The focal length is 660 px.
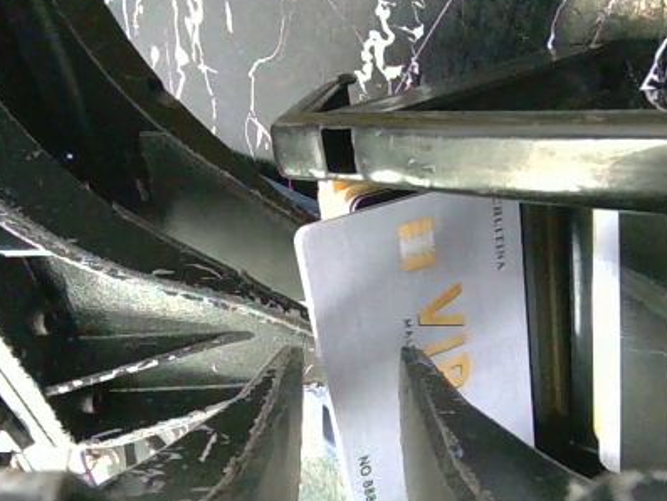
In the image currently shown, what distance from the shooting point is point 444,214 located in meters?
0.14

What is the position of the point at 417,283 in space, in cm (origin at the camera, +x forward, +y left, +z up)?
(14.0, -1.8, -0.7)

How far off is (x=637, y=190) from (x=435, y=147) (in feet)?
0.09

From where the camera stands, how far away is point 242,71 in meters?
0.24

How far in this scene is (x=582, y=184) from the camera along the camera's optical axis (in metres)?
0.07

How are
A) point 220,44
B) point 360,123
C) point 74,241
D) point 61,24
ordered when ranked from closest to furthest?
point 360,123 < point 74,241 < point 61,24 < point 220,44

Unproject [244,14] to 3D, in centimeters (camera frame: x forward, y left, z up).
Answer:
(23.0, 3.0, 8.1)

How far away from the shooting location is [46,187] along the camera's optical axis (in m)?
0.13

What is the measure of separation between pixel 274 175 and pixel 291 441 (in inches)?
5.86

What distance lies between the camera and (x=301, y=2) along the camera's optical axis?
20.7 cm

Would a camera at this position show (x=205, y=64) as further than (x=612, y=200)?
Yes

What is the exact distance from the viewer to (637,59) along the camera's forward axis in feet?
0.46

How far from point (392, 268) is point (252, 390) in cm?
4.0

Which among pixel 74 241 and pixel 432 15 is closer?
pixel 74 241

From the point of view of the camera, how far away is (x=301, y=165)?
10.7 centimetres

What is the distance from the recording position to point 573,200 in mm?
75

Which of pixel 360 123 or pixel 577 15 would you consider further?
pixel 577 15

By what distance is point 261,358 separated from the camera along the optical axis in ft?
0.53

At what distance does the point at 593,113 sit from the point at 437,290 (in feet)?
0.25

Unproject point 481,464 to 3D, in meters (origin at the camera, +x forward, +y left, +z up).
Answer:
(0.080, -0.018, -0.027)

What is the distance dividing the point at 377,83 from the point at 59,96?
8.6cm

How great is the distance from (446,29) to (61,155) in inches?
4.10

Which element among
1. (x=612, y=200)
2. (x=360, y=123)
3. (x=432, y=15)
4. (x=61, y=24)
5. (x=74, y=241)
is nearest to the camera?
(x=612, y=200)
